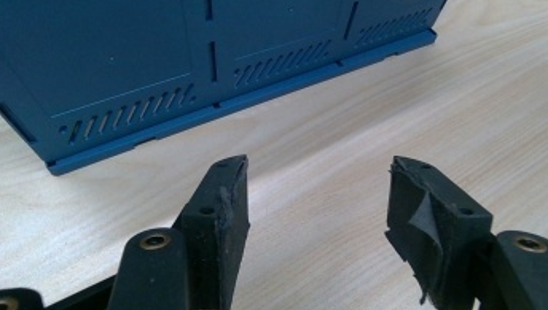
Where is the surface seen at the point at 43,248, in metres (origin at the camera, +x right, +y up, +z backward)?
(-0.096, -0.039, -0.146)

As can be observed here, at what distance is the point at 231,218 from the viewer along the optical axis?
83 mm

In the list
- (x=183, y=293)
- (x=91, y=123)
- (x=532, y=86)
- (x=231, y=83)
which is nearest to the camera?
(x=183, y=293)

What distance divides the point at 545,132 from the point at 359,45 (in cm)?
12.9

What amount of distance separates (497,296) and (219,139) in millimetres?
144

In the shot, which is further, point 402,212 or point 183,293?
point 402,212

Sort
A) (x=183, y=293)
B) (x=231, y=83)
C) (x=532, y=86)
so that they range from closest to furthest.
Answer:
(x=183, y=293) < (x=231, y=83) < (x=532, y=86)

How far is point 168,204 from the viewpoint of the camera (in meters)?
0.162

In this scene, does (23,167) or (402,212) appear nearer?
(402,212)

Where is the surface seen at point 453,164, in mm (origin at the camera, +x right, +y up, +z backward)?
(100, -5, -188)

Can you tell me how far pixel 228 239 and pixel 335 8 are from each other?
0.470 feet

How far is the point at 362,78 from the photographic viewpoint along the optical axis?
21.8cm

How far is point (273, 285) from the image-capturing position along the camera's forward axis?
0.145 metres

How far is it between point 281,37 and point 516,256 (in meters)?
0.144

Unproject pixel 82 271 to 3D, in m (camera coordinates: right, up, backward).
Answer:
(-0.078, -0.048, -0.143)

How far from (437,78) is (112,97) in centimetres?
19.4

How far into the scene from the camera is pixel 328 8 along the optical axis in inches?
6.92

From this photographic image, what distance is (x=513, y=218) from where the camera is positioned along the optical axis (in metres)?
0.172

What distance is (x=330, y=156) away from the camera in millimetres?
184

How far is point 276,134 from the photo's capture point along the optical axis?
0.189m

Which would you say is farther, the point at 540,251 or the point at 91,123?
the point at 91,123

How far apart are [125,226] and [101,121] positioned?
0.159 ft

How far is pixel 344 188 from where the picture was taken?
174 mm
